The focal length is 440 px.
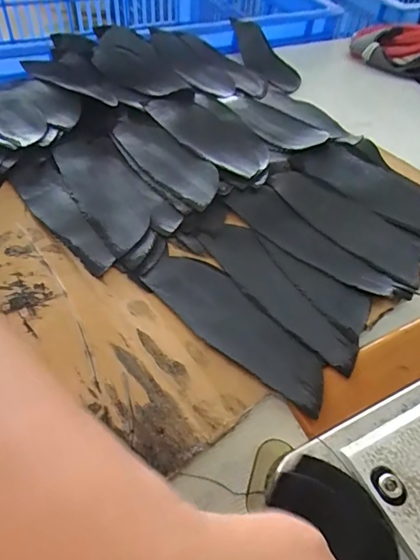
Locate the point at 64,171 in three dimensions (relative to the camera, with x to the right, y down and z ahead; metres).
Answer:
(-0.114, -0.085, 0.344)

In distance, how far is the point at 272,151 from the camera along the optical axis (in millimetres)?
375

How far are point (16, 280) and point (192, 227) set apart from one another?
122 mm

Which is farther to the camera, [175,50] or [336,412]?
[175,50]

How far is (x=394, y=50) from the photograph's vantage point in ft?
1.744

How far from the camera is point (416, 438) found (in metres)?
0.209

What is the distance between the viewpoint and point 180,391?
0.235 metres

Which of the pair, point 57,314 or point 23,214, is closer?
point 57,314

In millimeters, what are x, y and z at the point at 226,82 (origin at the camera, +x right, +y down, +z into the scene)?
(17, -207, 460)

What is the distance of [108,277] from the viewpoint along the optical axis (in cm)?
28.4

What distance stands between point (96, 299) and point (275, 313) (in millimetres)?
111

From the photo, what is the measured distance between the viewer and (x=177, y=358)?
247 millimetres

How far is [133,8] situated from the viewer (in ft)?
3.096

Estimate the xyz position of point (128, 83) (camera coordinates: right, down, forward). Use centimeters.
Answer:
(-9.1, -22.0, 49.2)

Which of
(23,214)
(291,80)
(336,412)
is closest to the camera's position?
(336,412)

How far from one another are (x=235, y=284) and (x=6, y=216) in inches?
6.80

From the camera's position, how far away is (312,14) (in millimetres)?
588

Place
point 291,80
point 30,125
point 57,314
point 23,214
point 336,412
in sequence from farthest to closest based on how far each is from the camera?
point 291,80 > point 30,125 > point 23,214 > point 57,314 > point 336,412

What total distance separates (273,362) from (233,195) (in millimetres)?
142

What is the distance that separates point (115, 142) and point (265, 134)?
133mm

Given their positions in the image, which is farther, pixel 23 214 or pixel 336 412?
pixel 23 214

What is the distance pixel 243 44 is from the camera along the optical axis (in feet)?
1.754

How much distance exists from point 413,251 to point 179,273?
0.166 metres
